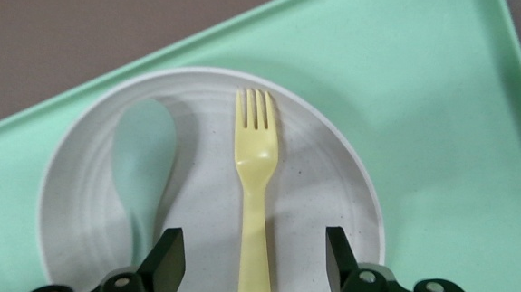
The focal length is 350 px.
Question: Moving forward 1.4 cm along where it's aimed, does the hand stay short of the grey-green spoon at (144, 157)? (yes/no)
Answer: yes

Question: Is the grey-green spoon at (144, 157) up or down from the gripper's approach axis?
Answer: For pointing at the grey-green spoon at (144, 157), the required vertical shift in the gripper frame is up.

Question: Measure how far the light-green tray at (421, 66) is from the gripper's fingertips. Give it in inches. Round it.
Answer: From the end effector fingertips to the light-green tray at (421, 66) it is 5 in.

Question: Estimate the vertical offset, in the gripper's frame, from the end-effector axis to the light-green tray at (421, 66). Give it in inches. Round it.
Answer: In gripper coordinates, the vertical correction needed to align with the light-green tray at (421, 66) is 3 in up.

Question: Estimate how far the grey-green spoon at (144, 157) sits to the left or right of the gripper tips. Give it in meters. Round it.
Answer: Taken left-right from the claw, the grey-green spoon at (144, 157) is located 0.06 m left.

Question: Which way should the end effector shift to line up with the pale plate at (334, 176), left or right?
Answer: The side of the gripper that the pale plate at (334, 176) is on is the right.

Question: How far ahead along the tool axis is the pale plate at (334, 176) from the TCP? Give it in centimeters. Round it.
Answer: The pale plate at (334, 176) lies ahead of the gripper tips, along the gripper axis, by 4 cm.

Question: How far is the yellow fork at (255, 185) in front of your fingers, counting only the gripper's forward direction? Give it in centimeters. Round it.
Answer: To be level with the yellow fork at (255, 185), the gripper must still advance 4 cm.

